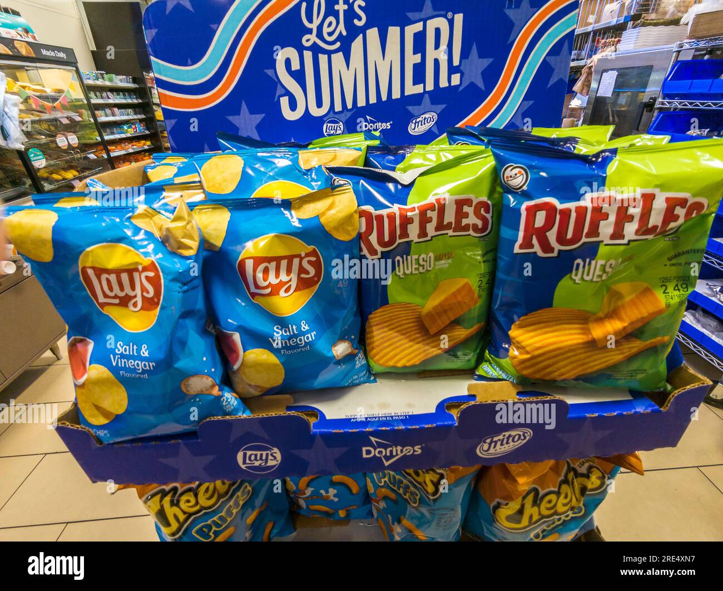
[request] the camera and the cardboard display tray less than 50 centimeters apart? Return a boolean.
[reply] true
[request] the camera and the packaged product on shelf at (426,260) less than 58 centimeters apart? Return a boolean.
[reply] true
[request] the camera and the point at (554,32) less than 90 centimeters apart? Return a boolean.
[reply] true
